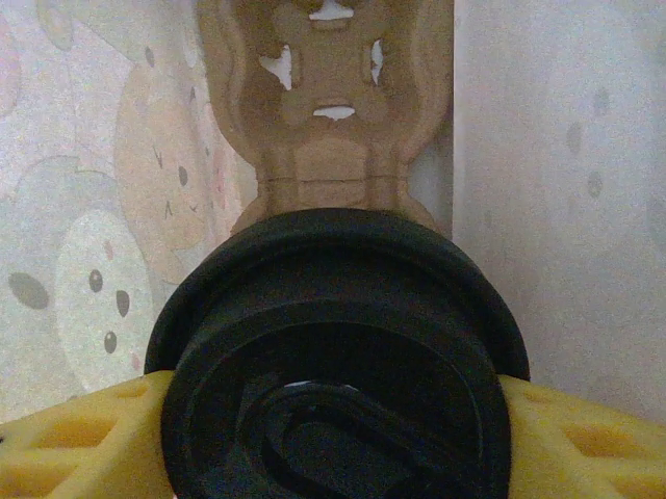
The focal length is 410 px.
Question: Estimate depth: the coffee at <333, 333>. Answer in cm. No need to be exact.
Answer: 7 centimetres

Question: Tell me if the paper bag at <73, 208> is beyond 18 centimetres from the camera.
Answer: Nope

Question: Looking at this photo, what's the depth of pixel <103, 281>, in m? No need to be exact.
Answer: 0.11 metres

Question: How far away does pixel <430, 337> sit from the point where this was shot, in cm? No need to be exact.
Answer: 7 centimetres

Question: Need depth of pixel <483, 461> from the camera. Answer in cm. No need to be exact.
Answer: 8 centimetres

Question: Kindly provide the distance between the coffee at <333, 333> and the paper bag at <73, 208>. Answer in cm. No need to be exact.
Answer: 7 centimetres

